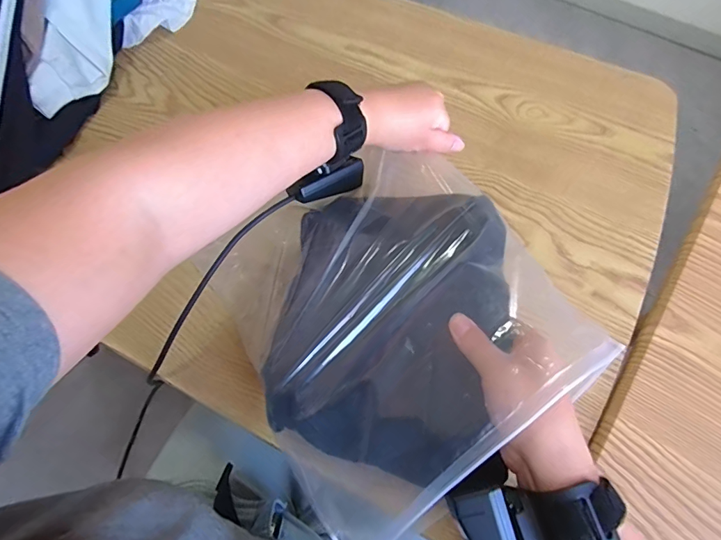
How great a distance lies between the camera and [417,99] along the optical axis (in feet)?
1.216

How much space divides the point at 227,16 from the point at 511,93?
1.323 ft

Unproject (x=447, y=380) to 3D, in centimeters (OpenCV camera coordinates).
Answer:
(6.4, 8.1, 31.0)

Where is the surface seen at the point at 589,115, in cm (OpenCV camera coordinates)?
(27.9, -18.9, 50.7)

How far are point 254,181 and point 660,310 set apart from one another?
1.263 ft

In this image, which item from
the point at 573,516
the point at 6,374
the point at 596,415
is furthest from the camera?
the point at 596,415

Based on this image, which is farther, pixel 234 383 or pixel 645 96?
pixel 645 96

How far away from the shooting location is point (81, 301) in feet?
0.659

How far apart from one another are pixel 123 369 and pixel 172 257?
1.110 metres

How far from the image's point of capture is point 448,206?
342 mm

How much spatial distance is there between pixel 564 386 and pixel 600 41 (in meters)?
2.018

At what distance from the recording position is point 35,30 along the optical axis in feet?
1.655

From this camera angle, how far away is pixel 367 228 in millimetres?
353

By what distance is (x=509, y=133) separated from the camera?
504mm

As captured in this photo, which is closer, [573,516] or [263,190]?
[573,516]

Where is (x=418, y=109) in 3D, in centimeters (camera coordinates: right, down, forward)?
(5.2, -14.1, 37.4)

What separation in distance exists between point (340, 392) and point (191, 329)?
0.187 meters

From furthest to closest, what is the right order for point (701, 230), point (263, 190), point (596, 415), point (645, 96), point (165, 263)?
point (645, 96)
point (701, 230)
point (596, 415)
point (263, 190)
point (165, 263)

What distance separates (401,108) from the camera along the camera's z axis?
0.364 m

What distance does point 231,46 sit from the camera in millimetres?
599

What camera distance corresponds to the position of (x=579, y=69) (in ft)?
1.753

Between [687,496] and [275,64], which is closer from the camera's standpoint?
[687,496]

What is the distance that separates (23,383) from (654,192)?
21.83 inches
